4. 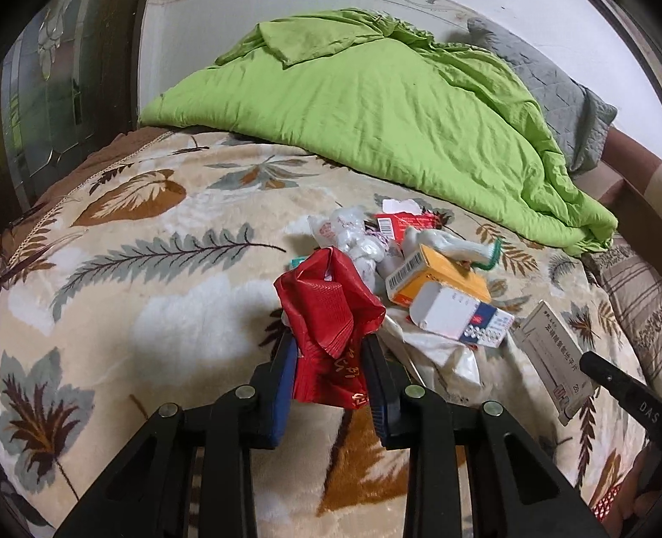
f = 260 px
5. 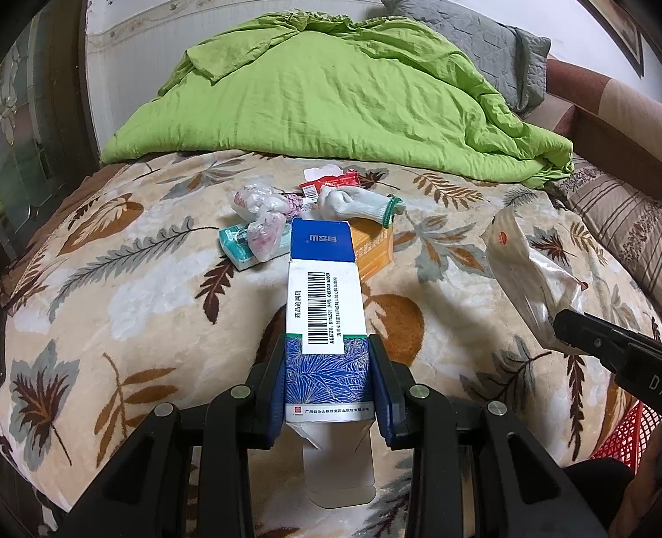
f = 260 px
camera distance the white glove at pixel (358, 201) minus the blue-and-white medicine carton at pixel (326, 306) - 121 millimetres
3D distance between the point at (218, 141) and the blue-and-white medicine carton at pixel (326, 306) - 497 millimetres
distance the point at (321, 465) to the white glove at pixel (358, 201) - 207 millimetres
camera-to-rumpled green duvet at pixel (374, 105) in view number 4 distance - 436 millimetres
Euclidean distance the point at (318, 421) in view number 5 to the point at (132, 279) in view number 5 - 246 millimetres
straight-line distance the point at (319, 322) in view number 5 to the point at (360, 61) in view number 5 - 710 millimetres
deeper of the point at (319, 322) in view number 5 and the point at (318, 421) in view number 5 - the point at (319, 322) in view number 5
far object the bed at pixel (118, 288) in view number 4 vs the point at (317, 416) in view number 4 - the bed at pixel (118, 288) in view number 4
